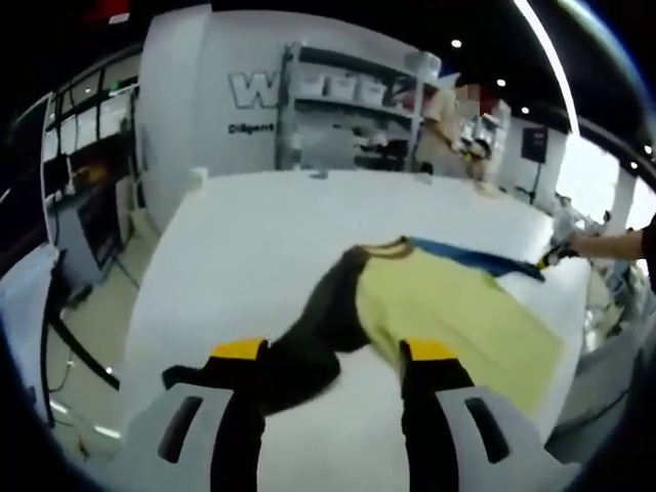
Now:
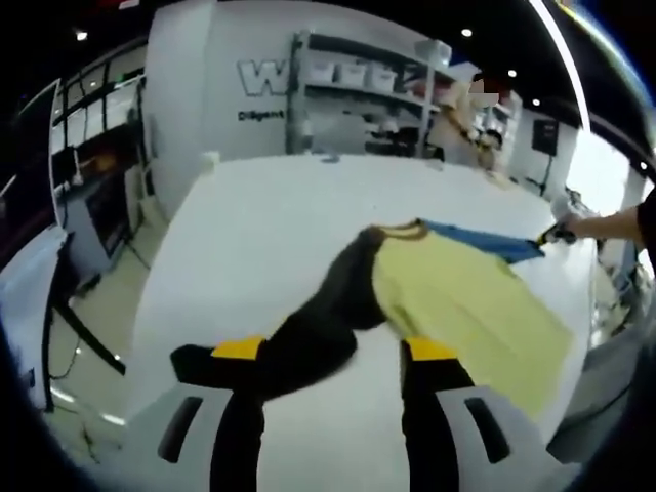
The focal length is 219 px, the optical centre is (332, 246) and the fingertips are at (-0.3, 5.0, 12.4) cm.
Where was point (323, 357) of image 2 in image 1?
[308, 379]
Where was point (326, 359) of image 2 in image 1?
[311, 381]
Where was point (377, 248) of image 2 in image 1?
[361, 269]
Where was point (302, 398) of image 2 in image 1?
[291, 417]
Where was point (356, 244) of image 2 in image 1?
[339, 265]
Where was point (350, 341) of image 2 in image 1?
[332, 365]
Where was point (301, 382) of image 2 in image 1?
[288, 403]
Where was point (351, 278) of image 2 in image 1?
[334, 299]
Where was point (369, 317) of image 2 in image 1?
[352, 340]
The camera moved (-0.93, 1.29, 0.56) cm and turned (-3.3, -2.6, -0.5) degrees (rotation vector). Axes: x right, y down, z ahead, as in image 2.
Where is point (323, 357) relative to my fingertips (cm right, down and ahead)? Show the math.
In image 1: (308, 379)
Lens distortion: too large to triangulate
Estimated depth ≈ 19.5 cm
Right of the camera ≈ -0.9 cm
Down from the camera ≈ 10.9 cm
From the fingertips = (right, down, depth) - fingertips = (-0.9, 10.9, 19.5) - (-0.3, 5.0, 12.4) = (-0.6, 5.9, 7.1) cm
Between the fingers? no
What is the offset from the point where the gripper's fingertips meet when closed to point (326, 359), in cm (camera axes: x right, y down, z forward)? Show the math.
In image 1: (311, 381)
Lens distortion: too large to triangulate
Estimated depth ≈ 19.5 cm
Right of the camera ≈ -0.6 cm
Down from the camera ≈ 11.1 cm
From the fingertips = (right, down, depth) - fingertips = (-0.6, 11.1, 19.5) - (-0.3, 5.0, 12.4) = (-0.3, 6.1, 7.1) cm
Between the fingers? no
